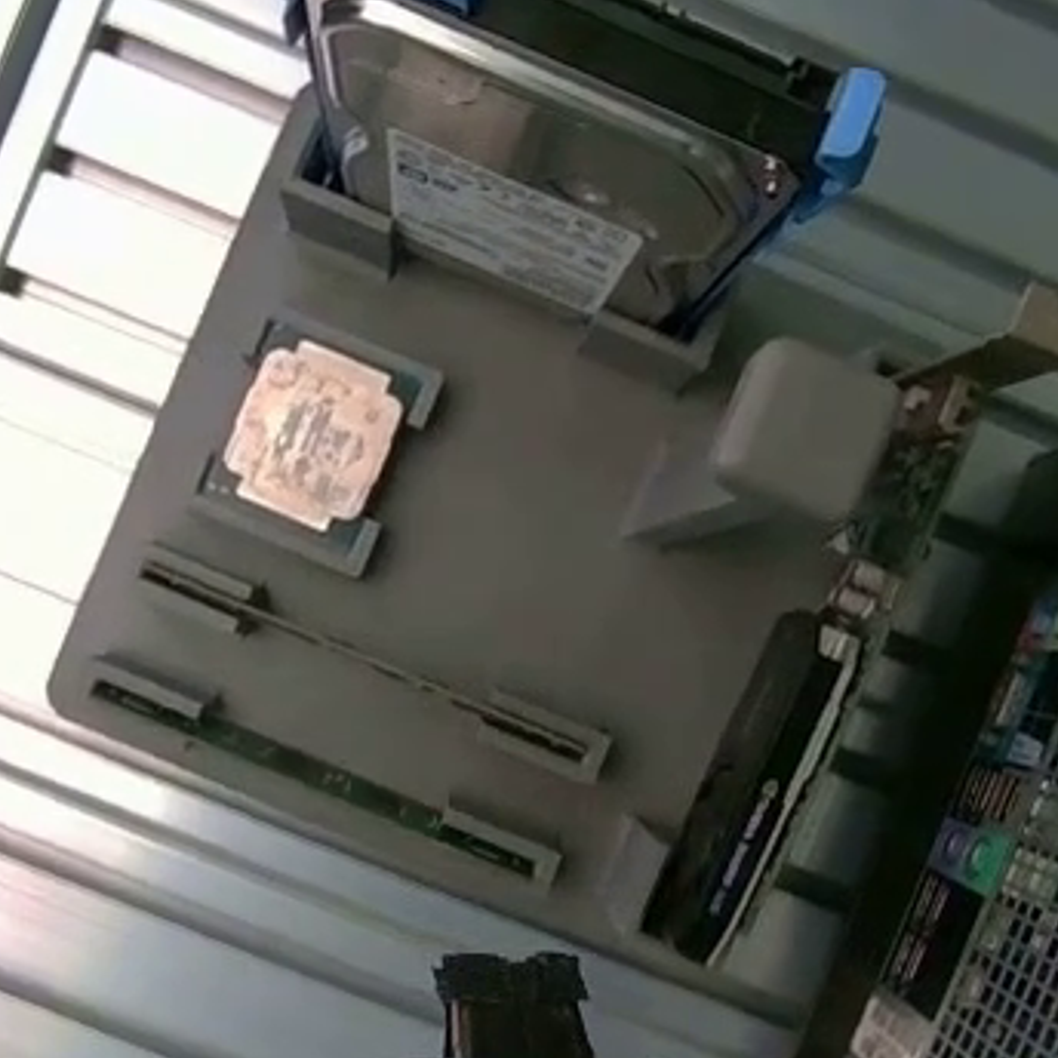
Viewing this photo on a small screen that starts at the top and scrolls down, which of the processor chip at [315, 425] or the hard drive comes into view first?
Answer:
the hard drive
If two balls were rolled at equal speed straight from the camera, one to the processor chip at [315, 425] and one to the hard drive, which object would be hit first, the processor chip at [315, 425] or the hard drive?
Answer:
the hard drive
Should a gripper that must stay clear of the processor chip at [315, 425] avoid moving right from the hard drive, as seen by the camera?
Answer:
no
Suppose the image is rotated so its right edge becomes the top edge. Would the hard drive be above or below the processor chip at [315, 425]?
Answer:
above
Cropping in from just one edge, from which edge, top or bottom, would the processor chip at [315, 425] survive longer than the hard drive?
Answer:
top
